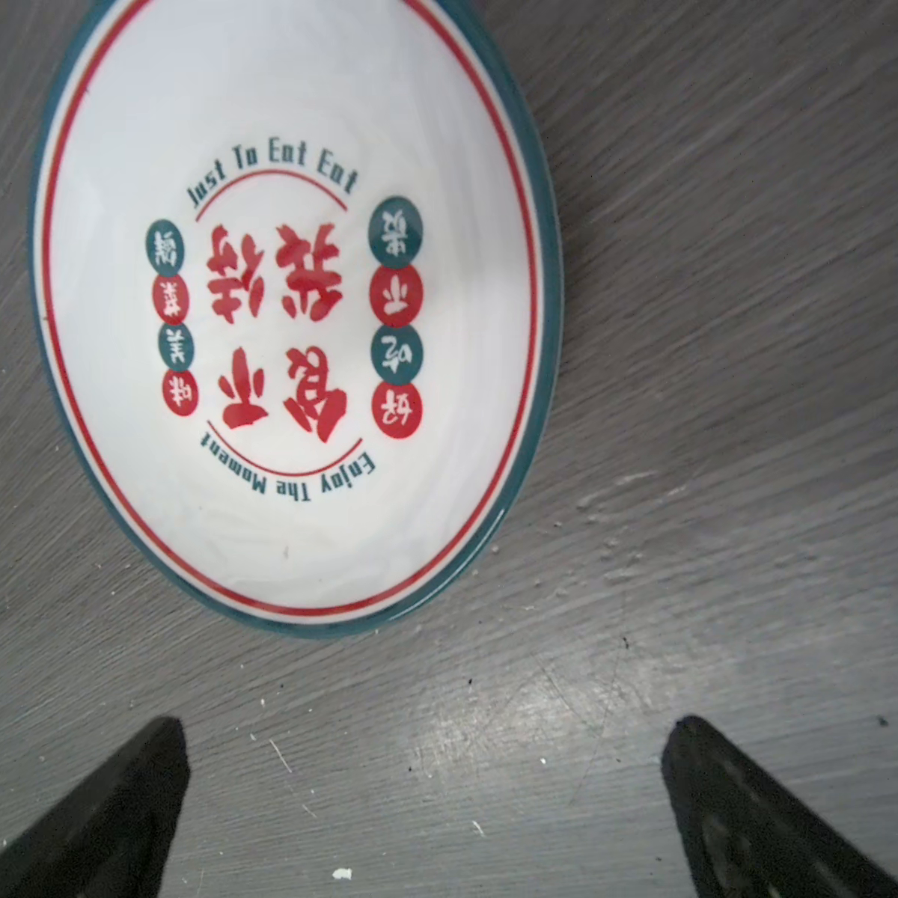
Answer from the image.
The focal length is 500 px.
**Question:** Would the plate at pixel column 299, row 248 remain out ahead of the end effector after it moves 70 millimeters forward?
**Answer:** Yes.

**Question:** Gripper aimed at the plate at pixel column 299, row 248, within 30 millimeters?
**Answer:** No.

